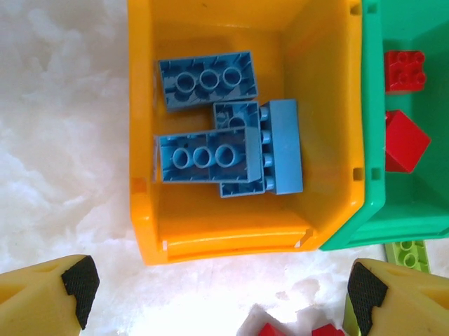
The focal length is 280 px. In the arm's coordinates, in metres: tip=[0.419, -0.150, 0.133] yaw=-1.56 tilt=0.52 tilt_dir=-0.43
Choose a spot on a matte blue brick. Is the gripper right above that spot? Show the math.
Matte blue brick: at (206, 80)
Going straight down, the gripper lands at: (191, 227)
Gap right in the picture ≈ 0.011 m
Gap up in the picture ≈ 0.096 m
Picture right, in the arm's axes = (cos(yaw), sin(yaw)) = (cos(-1.56), sin(-1.56)) = (0.011, -1.000)
Picture up, in the arm's axes = (-sin(yaw), cos(yaw)) = (1.000, 0.011)
Move = gap right × picture right + gap up × picture up = 0.011 × (0.011, -1.000) + 0.096 × (1.000, 0.011) = (0.096, -0.010) m
New position = tip + move = (0.419, -0.150) + (0.096, -0.010) = (0.515, -0.160) m
Length of the move = √(0.096² + (-0.010)²) = 0.097 m
Lined up (within 0.02 m)? 0.097 ≥ 0.02, so no
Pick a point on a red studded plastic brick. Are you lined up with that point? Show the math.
Red studded plastic brick: at (405, 77)
Going straight down, the gripper lands at: (191, 227)
Gap right in the picture ≈ 0.168 m
Gap up in the picture ≈ 0.109 m
Picture right, in the arm's axes = (cos(yaw), sin(yaw)) = (cos(-1.56), sin(-1.56)) = (0.011, -1.000)
Picture up, in the arm's axes = (-sin(yaw), cos(yaw)) = (1.000, 0.011)
Move = gap right × picture right + gap up × picture up = 0.168 × (0.011, -1.000) + 0.109 × (1.000, 0.011) = (0.111, -0.167) m
New position = tip + move = (0.419, -0.150) + (0.111, -0.167) = (0.530, -0.317) m
Length of the move = √(0.111² + (-0.167)²) = 0.201 m
Lined up (within 0.02 m)? 0.201 ≥ 0.02, so no
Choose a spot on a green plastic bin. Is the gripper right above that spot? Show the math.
Green plastic bin: at (414, 213)
Going straight down, the gripper lands at: (191, 227)
Gap right in the picture ≈ 0.167 m
Gap up in the picture ≈ 0.003 m
Picture right, in the arm's axes = (cos(yaw), sin(yaw)) = (cos(-1.56), sin(-1.56)) = (0.011, -1.000)
Picture up, in the arm's axes = (-sin(yaw), cos(yaw)) = (1.000, 0.011)
Move = gap right × picture right + gap up × picture up = 0.167 × (0.011, -1.000) + 0.003 × (1.000, 0.011) = (0.005, -0.167) m
New position = tip + move = (0.419, -0.150) + (0.005, -0.167) = (0.424, -0.317) m
Length of the move = √(0.005² + (-0.167)²) = 0.167 m
Lined up (within 0.02 m)? 0.167 ≥ 0.02, so no
